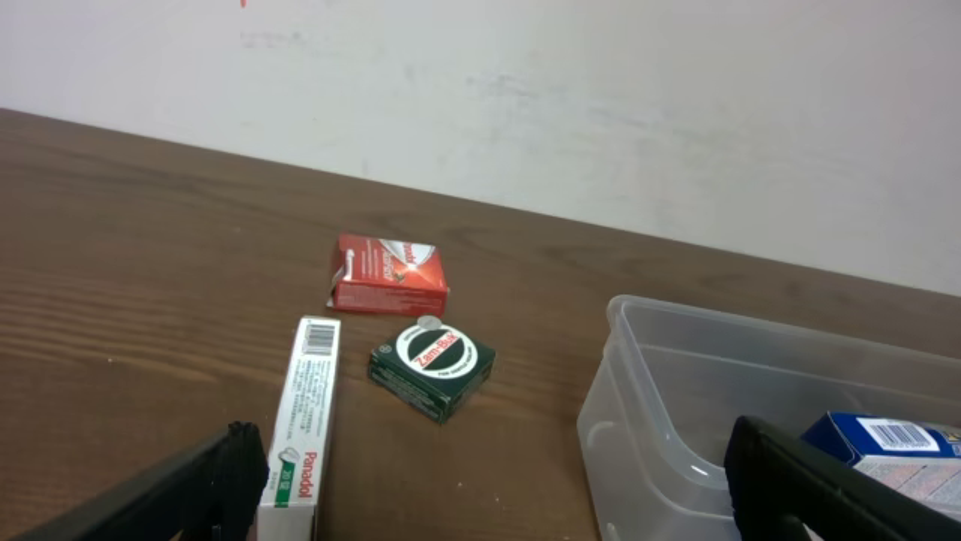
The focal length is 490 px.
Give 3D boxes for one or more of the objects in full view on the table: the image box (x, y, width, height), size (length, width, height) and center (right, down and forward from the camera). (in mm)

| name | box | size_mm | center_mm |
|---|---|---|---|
| dark green Zam-Buk box | [368, 317, 128, 107] | [67, 56, 27] | [-33, 69, 332] |

